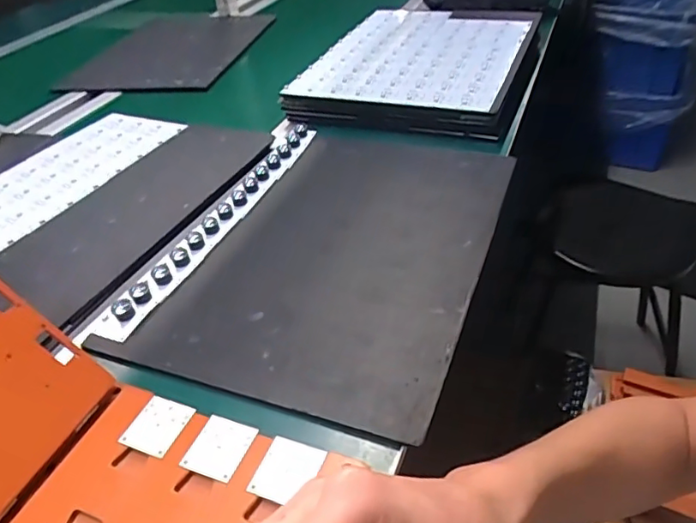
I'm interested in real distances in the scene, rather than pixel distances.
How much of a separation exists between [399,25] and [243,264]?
733 millimetres

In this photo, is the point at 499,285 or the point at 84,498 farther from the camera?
the point at 499,285

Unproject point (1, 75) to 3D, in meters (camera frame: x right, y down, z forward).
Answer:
(-0.835, -0.449, 1.329)

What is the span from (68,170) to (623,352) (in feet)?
4.632

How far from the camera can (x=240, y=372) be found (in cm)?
52.0

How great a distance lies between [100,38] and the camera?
1.404m

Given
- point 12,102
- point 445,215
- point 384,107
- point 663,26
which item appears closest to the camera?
point 445,215

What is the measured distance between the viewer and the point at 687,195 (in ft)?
7.499

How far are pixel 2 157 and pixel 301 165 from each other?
20.26 inches

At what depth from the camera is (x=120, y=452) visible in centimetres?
43.3

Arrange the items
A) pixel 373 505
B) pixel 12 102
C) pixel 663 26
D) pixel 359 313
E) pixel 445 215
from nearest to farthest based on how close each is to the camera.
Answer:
pixel 373 505 < pixel 359 313 < pixel 445 215 < pixel 12 102 < pixel 663 26

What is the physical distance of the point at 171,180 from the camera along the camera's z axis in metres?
0.770

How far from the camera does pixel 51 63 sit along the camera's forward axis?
1.360 metres

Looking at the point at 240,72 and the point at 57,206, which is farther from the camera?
the point at 240,72

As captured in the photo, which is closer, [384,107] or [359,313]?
[359,313]

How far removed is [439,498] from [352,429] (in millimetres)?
236

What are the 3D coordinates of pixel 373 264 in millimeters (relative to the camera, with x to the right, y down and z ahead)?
(29, 3, 622)

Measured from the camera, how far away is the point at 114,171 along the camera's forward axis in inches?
32.38

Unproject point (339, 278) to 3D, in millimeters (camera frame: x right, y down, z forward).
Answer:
(-9, 18, 601)

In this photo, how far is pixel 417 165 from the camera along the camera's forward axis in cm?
78.9

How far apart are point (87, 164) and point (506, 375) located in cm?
81.8

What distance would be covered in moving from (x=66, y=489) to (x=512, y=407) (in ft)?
2.667

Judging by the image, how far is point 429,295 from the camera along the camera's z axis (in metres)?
0.576
